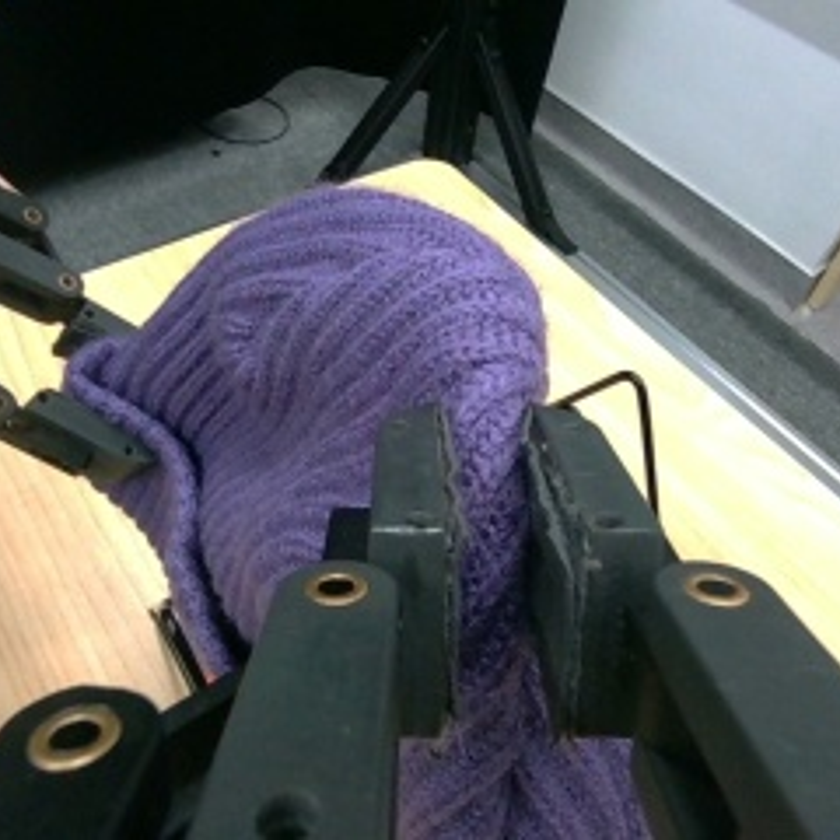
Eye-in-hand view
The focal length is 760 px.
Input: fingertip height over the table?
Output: about 258 millimeters
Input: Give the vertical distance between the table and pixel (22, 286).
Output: about 189 millimeters
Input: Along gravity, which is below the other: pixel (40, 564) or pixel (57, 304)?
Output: pixel (40, 564)
